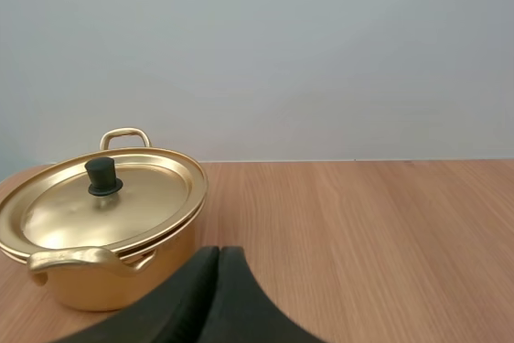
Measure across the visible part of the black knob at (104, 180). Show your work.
Actual size ≈ 3.2 cm
Endpoints: (101, 157), (106, 195)
Apparent size = √((106 - 101)² + (195 - 157)²) = 38 px
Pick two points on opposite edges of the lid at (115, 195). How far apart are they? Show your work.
Actual size ≈ 16.8 cm
Endpoints: (12, 256), (184, 155)
Apparent size = √((184 - 12)² + (256 - 155)²) = 199 px
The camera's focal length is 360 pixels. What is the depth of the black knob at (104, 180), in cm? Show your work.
Depth = focal length · actual size / apparent size = 360 · 3.2 / 38 = 30.3 cm
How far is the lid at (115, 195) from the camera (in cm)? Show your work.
Depth = focal length · actual size / apparent size = 360 · 16.8 / 199 = 30.4 cm
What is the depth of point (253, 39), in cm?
42.5
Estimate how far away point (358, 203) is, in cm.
40.8
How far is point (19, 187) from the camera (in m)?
0.30
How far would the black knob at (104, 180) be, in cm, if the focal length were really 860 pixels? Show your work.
Depth = focal length · actual size / apparent size = 860 · 3.2 / 38 = 72.4 cm
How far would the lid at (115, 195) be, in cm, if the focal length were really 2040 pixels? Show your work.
Depth = focal length · actual size / apparent size = 2040 · 16.8 / 199 = 172.2 cm
